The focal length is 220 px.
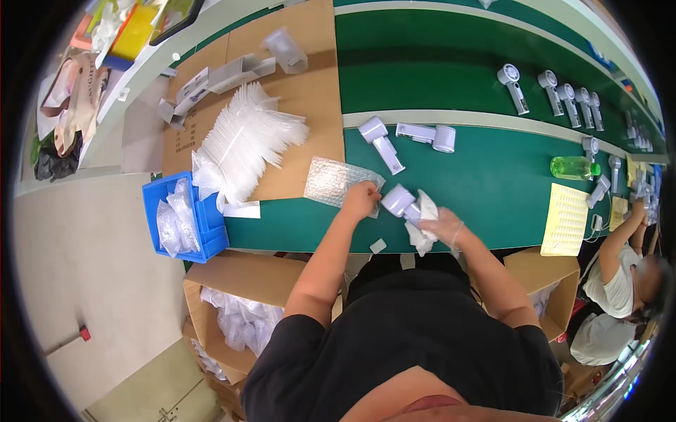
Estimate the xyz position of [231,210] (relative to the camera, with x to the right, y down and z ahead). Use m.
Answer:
(-0.394, -0.023, 0.685)

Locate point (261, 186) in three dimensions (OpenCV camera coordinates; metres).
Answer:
(-0.258, -0.093, 0.632)

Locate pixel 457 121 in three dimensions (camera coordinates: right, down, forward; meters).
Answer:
(0.296, -0.251, 0.476)

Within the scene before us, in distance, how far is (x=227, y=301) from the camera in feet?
2.347

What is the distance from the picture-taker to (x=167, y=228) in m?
0.530

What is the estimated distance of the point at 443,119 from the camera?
481 mm

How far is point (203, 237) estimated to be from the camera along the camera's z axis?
1.894ft

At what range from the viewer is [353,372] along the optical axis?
194mm

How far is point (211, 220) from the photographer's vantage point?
1.997 ft

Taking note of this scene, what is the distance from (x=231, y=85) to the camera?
0.560 metres

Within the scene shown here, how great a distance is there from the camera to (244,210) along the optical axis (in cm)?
66.6

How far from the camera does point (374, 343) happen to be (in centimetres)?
22.5
